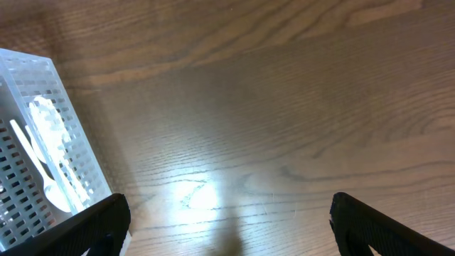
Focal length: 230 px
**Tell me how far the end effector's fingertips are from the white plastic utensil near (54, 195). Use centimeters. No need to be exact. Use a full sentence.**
Measured at the fingertips, my distance to the white plastic utensil near (54, 195) is 40cm.

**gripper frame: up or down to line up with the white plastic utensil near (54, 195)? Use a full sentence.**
For pointing at the white plastic utensil near (54, 195), the required vertical shift in the end effector's frame is down.

